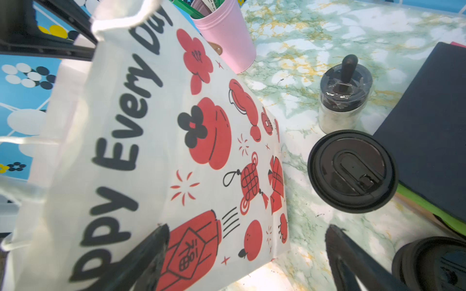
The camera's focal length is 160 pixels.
Measured sideways from the fingers, the position of the gift bag at column 170, row 153 is 46 mm left.
Along the tool axis, the gift bag at column 170, row 153 sits beyond the tool tip by 26 mm.
Aiming the end effector at the gift bag at column 170, row 153 requires, in the camera image, a move up.
